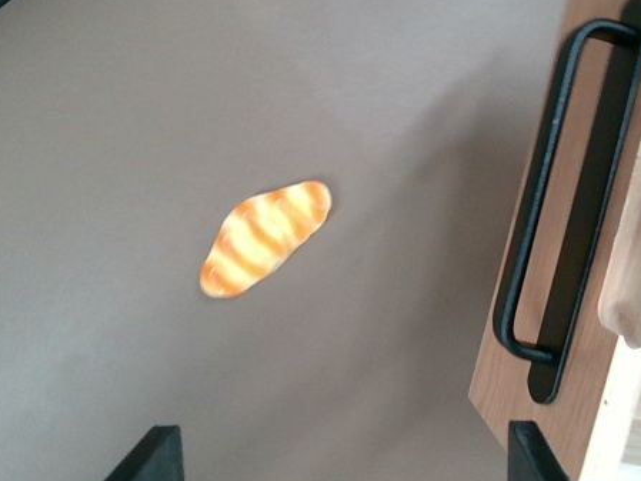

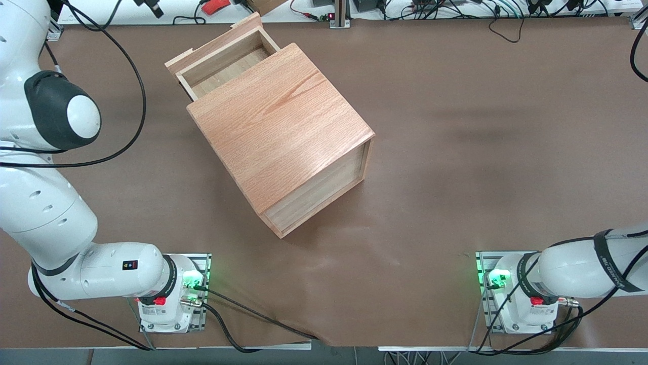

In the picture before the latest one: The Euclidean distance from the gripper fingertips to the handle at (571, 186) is 18.8 cm.
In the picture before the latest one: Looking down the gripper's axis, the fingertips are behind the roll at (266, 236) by 31.6 cm.
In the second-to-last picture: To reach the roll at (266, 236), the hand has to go left.
